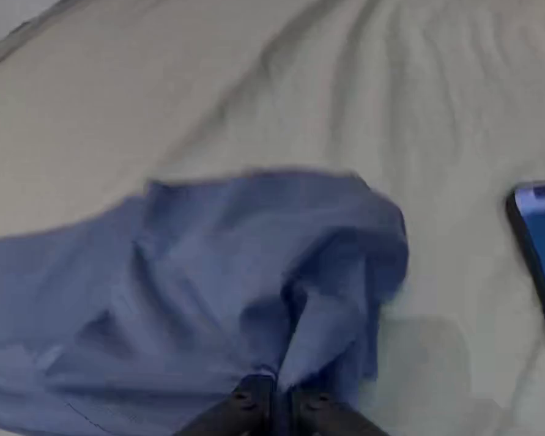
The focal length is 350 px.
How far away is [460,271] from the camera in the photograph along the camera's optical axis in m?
0.179

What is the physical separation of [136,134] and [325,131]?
192 mm

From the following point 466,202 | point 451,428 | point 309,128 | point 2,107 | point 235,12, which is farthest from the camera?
point 2,107

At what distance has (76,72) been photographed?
1.663ft

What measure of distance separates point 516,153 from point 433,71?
0.118m

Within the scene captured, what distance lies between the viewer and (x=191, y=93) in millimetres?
352

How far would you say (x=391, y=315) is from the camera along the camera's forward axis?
17.6cm

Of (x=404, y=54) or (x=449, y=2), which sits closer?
(x=404, y=54)

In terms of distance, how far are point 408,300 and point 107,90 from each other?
442mm

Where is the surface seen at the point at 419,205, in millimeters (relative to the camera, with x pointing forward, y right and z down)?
(211, 94, -9)

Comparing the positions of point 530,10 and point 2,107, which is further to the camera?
point 2,107

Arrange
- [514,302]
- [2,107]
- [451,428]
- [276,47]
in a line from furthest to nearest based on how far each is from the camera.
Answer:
[2,107] → [276,47] → [514,302] → [451,428]

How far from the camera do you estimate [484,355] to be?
149 mm

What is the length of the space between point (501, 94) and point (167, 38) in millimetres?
449

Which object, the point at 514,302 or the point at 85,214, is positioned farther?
the point at 85,214

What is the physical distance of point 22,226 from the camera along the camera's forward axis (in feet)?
0.996

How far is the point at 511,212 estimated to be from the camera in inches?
7.48

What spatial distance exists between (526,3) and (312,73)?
35.8cm

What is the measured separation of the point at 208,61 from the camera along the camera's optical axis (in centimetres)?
38.7

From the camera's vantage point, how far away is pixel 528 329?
149mm

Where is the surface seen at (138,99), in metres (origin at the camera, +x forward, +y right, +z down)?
(0.377, -0.157, -0.140)

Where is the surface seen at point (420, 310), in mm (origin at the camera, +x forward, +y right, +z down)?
(173, 80, 50)

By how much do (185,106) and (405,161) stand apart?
223 mm
